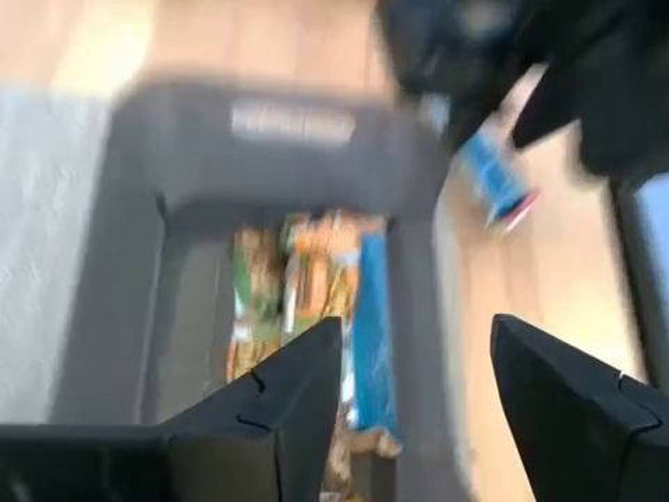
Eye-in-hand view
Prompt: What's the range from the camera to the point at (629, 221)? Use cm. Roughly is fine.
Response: The depth is 32 centimetres.

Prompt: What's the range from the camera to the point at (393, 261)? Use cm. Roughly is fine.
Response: The depth is 26 centimetres.

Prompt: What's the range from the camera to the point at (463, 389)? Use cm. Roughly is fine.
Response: The depth is 25 centimetres.

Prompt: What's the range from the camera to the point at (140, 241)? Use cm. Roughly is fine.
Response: The depth is 24 centimetres.

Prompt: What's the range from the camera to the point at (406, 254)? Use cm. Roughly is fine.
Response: The depth is 27 centimetres.

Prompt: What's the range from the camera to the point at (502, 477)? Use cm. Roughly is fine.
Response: The depth is 23 centimetres.

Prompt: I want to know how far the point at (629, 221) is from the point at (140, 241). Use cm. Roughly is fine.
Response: Looks like 33 centimetres.

